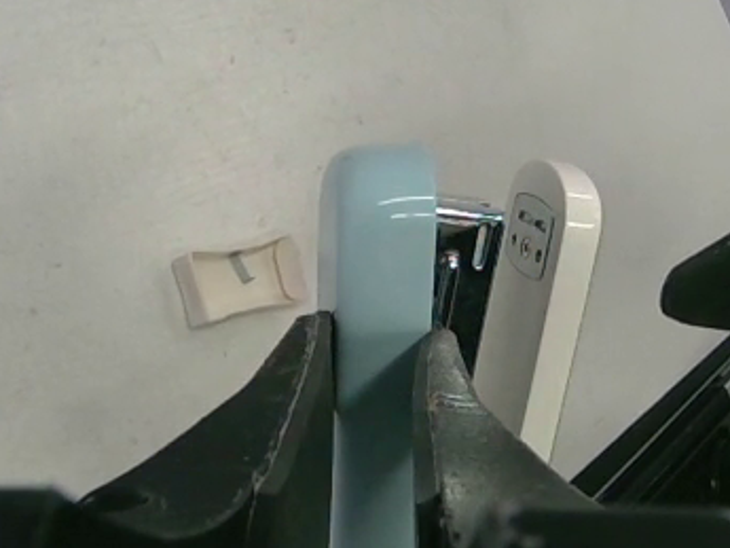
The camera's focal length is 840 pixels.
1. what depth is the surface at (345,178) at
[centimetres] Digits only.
14.0
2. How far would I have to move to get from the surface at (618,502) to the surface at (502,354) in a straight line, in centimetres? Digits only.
34.4
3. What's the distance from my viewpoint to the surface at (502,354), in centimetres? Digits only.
16.0
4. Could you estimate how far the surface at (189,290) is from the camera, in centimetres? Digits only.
34.7
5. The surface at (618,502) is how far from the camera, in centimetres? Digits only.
46.4
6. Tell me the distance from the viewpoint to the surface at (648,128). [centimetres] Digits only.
56.1
